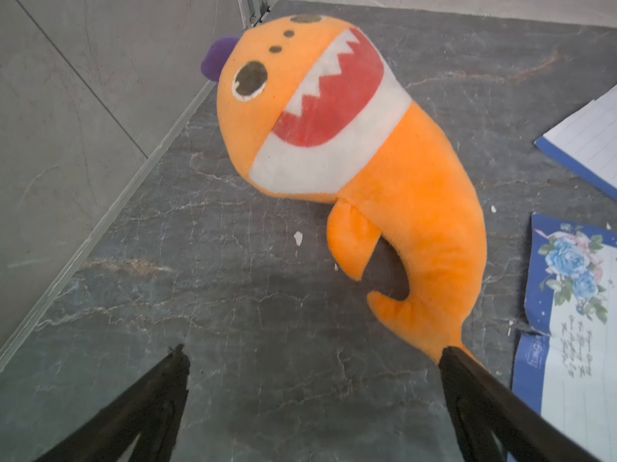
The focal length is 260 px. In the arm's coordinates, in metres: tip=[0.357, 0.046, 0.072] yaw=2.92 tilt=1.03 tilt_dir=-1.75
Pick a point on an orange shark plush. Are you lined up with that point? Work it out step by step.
Orange shark plush: pixel (329, 135)
Where the gripper would land if lowered straight down: (321, 375)
Error right in the picture ≈ 0.009 m
Error up in the picture ≈ 0.100 m
Picture right, in the arm's axes = (cos(yaw), sin(yaw)) = (cos(2.92), sin(2.92)) = (-0.976, 0.220)
Picture up, in the arm's axes = (-sin(yaw), cos(yaw)) = (-0.220, -0.976)
Move = error right × picture right + error up × picture up = 0.009 × (-0.976, 0.220) + 0.100 × (-0.220, -0.976) = (-0.031, -0.096) m
Target = tip + move = (0.357, 0.046) + (-0.031, -0.096) = (0.326, -0.050) m
Distance to move = √((-0.031)² + (-0.096)²) = 0.101 m
Lined up (within 0.02 m)? 0.101 ≥ 0.02, so no
